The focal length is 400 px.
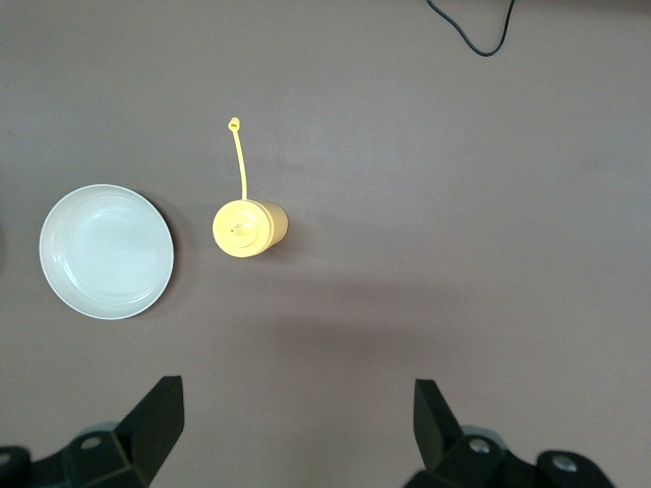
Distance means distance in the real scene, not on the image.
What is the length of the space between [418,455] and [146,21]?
76.4 cm

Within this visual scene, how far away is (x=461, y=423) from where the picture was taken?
0.600 meters

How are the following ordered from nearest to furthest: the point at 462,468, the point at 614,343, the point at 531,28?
the point at 462,468 → the point at 531,28 → the point at 614,343

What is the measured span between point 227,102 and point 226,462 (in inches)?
21.76

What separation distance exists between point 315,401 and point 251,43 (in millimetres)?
539

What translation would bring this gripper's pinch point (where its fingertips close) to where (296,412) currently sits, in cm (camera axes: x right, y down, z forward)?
(-3.8, 19.8, 44.2)

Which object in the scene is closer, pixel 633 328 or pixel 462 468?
pixel 462 468

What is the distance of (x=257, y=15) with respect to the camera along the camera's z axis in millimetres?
557

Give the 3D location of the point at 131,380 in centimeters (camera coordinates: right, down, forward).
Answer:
(-30.6, 21.1, 61.0)

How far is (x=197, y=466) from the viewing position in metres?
0.619

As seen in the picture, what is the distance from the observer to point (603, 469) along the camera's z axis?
0.600 meters

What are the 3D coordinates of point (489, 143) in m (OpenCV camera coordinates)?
(0.233, -0.147, 0.565)

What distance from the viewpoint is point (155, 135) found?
0.575 meters

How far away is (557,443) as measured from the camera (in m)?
0.599

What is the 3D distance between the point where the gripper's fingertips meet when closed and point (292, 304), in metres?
0.431

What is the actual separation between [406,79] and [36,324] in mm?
672

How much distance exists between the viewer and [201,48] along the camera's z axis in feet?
1.846

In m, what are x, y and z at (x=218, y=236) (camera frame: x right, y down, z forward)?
(-0.117, -0.010, 0.419)

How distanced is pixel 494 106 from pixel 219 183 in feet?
1.358

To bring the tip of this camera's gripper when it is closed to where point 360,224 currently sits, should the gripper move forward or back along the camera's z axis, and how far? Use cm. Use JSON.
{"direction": "forward", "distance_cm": 41.5}

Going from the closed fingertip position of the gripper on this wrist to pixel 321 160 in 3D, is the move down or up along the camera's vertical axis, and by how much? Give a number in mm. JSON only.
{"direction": "up", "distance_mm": 184}

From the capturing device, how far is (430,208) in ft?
1.886

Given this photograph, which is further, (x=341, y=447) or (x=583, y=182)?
(x=341, y=447)

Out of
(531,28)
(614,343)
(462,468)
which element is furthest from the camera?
(614,343)

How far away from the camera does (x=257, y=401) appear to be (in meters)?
0.607

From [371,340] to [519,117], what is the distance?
15.30 inches

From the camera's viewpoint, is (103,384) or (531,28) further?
(103,384)
